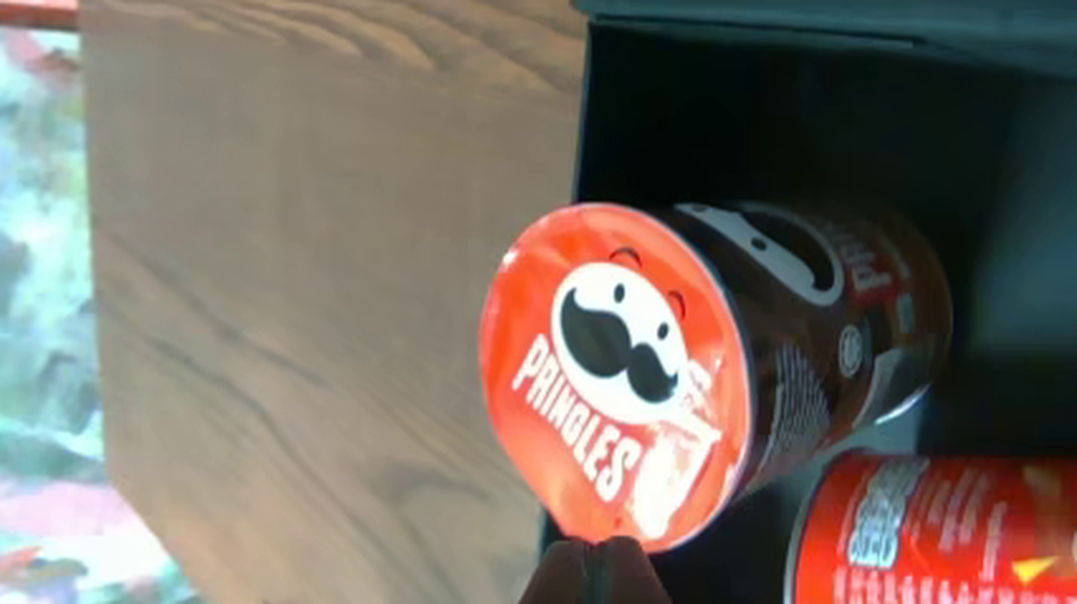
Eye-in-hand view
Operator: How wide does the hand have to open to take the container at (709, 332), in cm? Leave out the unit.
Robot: 6
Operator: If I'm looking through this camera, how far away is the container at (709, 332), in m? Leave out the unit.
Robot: 0.15
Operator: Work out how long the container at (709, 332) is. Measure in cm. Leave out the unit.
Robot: 11
